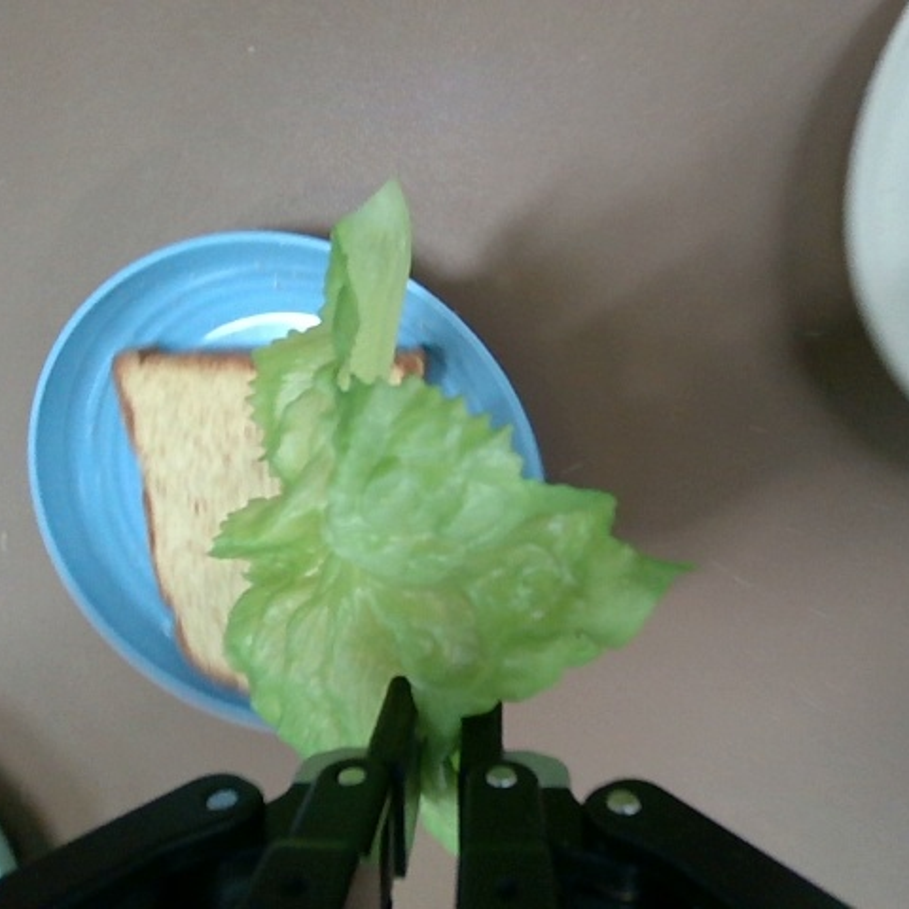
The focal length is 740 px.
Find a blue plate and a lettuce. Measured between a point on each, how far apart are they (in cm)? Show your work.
Blue plate: pixel (230, 292), depth ≈ 27.5 cm
Lettuce: pixel (406, 553), depth ≈ 14.4 cm
Difference across the image ≈ 11.6 cm
Depth difference = 27.5 - 14.4 = 13.1 cm
Straight-line distance = √(difference across the image² + depth difference²) = √(11.6² + 13.1²) = 17.5 cm
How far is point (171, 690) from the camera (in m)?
0.328
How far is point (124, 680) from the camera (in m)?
0.356
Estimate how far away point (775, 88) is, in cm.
24.6
